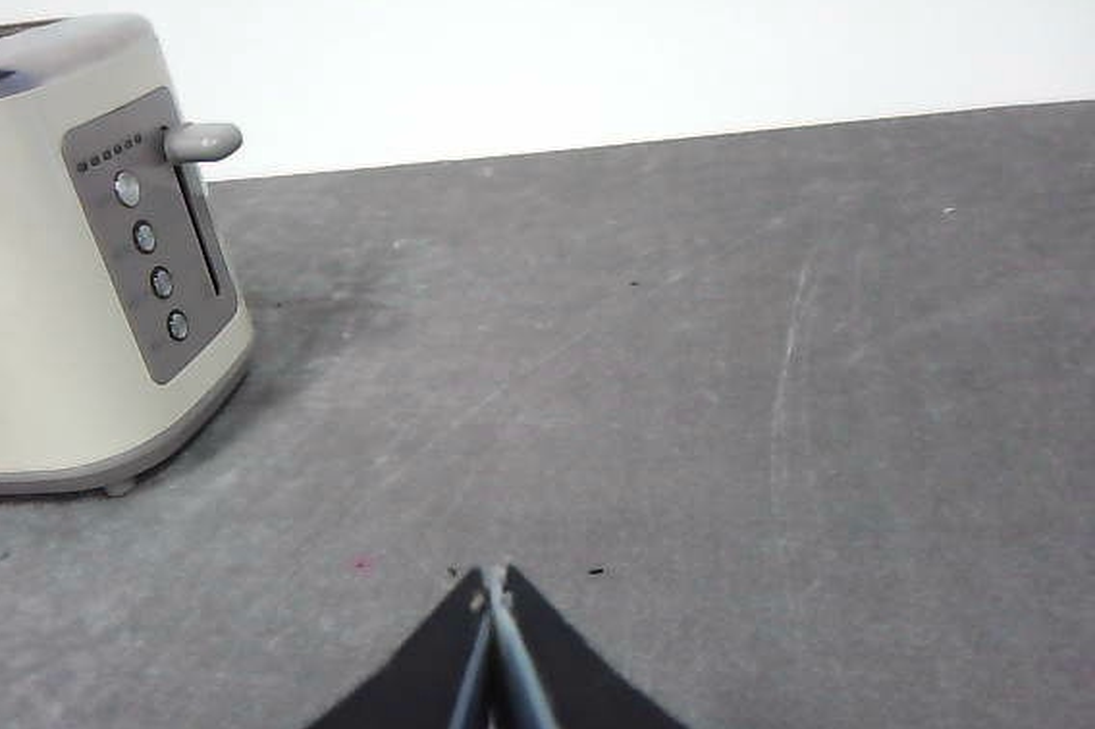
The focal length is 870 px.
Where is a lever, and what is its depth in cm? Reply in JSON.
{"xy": [193, 143], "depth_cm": 37.0}
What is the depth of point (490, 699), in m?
0.116
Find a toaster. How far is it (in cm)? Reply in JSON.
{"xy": [60, 323], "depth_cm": 34.0}
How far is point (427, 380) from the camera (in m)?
0.440
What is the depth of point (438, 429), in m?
0.401
